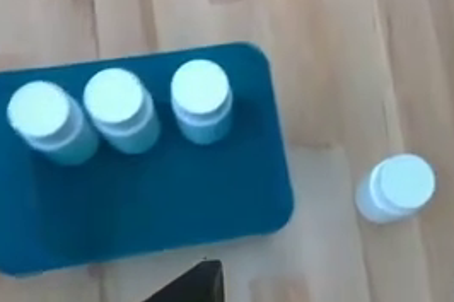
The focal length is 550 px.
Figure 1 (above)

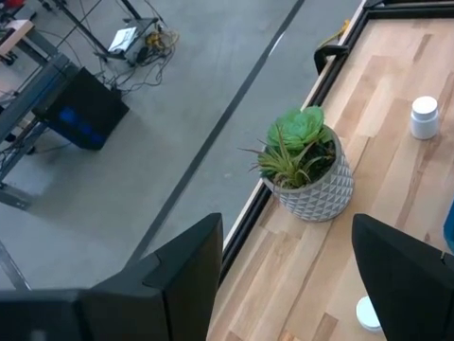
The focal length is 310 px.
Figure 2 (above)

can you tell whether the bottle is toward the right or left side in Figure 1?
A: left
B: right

A

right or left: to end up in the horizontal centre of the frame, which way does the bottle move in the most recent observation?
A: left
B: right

A

